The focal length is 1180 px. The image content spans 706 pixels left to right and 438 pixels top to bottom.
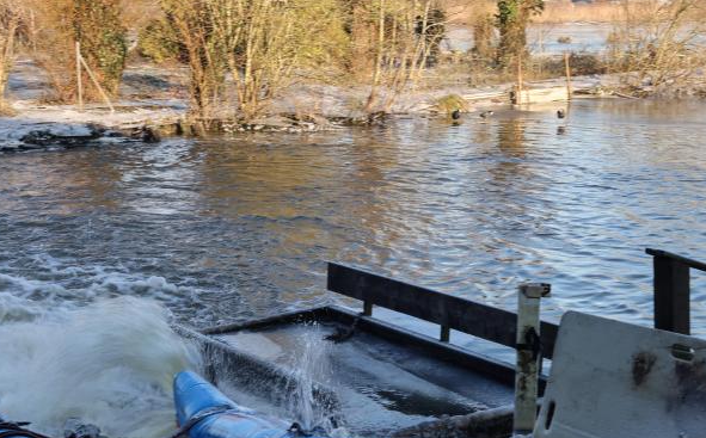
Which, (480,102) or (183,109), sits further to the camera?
(480,102)

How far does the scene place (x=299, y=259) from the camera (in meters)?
14.8

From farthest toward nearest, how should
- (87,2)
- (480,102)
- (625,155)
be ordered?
(480,102)
(87,2)
(625,155)

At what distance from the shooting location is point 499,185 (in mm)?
21694

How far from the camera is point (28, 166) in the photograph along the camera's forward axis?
75.3ft

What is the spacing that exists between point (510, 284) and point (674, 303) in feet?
26.2

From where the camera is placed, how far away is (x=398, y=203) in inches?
768

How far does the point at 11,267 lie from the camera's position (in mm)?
14062

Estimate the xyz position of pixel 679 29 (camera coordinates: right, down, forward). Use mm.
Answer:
(11239, -6523, 42052)

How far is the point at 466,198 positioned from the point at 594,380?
48.4 feet

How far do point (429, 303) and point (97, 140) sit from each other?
18.5 metres

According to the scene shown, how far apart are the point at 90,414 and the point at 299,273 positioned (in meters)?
5.81

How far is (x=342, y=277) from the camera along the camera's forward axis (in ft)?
34.1

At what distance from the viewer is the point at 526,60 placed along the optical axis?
47.5 meters

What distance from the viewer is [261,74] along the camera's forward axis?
97.6ft

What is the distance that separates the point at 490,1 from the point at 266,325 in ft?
126

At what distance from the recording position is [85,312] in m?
11.0

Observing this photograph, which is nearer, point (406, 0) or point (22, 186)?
point (22, 186)

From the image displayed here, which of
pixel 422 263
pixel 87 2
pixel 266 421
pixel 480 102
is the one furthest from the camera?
pixel 480 102

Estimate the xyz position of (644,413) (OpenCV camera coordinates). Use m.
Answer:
(1.27, 0.85, 5.18)

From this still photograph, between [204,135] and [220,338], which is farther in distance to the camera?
[204,135]

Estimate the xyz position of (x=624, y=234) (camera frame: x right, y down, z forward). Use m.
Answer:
(3.84, 0.23, 17.01)

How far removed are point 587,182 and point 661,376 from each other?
17.3 m
